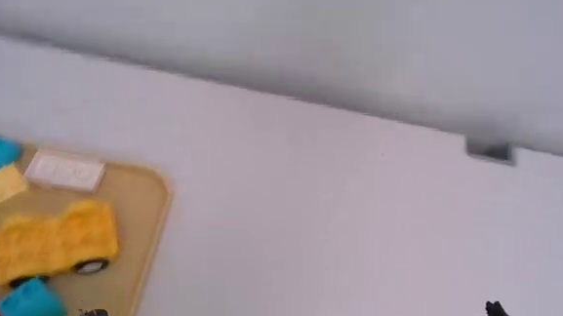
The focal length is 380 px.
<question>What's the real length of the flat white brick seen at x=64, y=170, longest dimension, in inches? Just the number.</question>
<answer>3</answer>
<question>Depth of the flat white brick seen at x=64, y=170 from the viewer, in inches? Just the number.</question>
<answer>14</answer>
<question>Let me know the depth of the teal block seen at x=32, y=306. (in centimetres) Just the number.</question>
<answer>29</answer>
